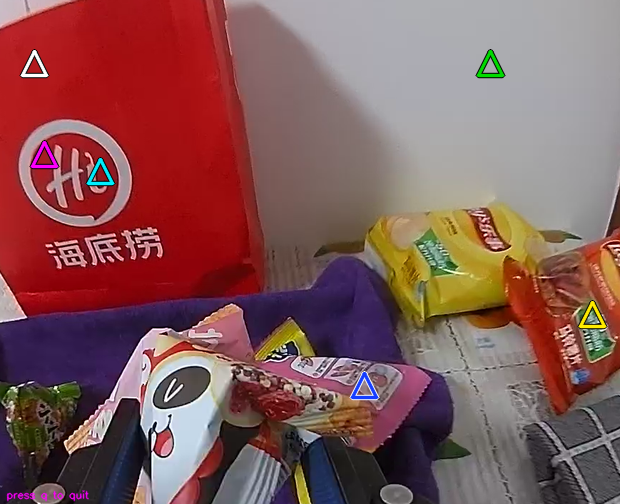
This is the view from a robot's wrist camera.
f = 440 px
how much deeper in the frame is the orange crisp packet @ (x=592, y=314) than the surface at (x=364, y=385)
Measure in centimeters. 3.9 centimetres
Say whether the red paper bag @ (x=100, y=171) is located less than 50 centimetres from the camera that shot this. Yes
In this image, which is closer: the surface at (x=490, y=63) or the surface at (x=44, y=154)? The surface at (x=44, y=154)
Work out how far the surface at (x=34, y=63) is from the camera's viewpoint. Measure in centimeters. 21.9 centimetres
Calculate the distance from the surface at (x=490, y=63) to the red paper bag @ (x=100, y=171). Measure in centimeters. 36.6 centimetres
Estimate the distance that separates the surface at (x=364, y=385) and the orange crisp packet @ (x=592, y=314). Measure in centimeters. 19.4 centimetres
